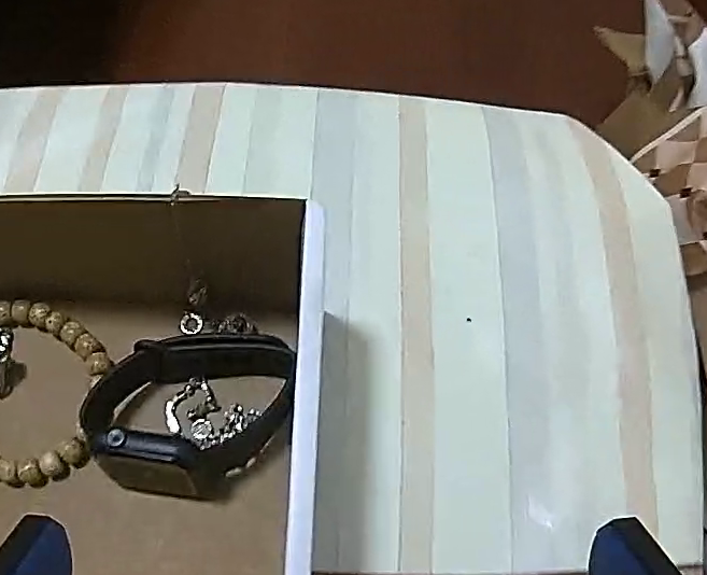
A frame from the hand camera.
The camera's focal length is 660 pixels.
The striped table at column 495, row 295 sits 25.9 cm from the camera.
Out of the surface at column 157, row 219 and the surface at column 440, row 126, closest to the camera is the surface at column 157, row 219.
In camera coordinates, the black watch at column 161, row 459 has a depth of 19.4 cm.
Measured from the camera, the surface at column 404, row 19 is 100.1 cm away.
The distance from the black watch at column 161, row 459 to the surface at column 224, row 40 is 89.0 cm.
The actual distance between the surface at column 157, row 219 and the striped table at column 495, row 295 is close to 13.3 cm.
